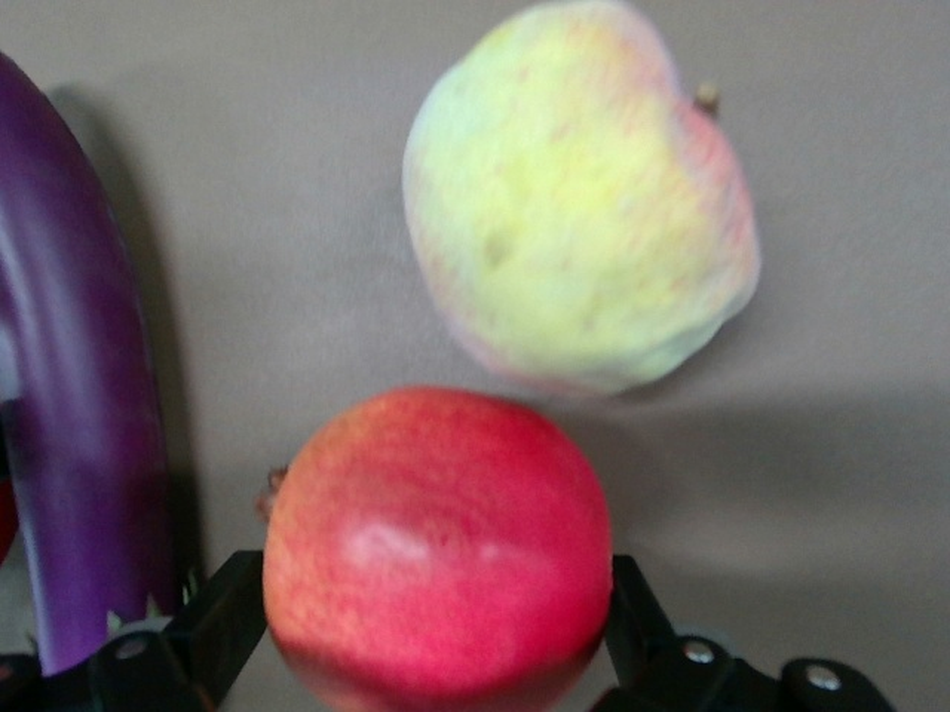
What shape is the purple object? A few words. Long and gently curved
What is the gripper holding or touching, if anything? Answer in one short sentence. It has a round red fruit, likely a pomegranate, between its jaws.
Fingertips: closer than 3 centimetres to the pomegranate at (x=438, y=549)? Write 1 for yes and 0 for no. 0
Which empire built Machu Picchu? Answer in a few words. The Inca Empire
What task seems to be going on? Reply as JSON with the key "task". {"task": "grasping a piece of fruit"}
